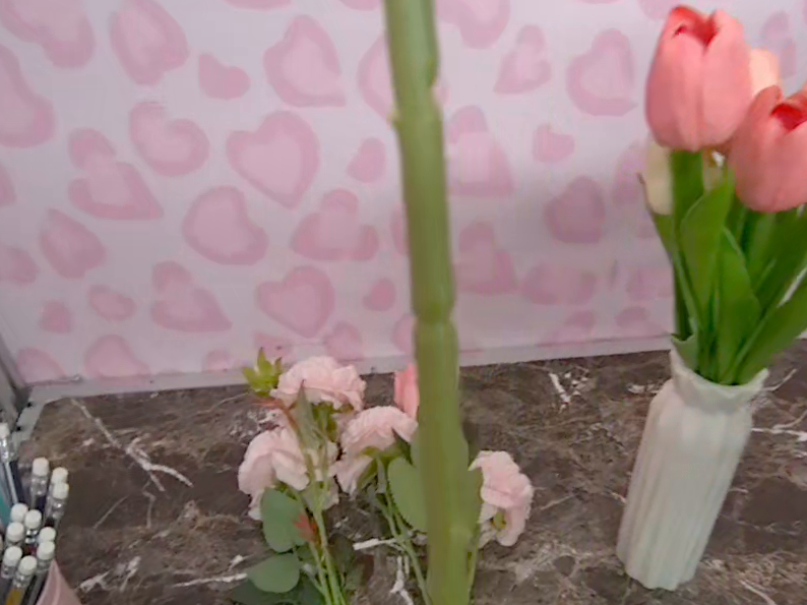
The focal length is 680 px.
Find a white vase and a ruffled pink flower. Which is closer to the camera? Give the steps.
White vase: pixel (702, 416), depth ~ 38.8 cm
Ruffled pink flower: pixel (506, 488), depth ~ 50.6 cm
Comparison: 38.8 < 50.6
Answer: white vase
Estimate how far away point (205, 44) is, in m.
0.498
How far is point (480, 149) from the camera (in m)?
0.573
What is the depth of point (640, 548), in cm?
47.4
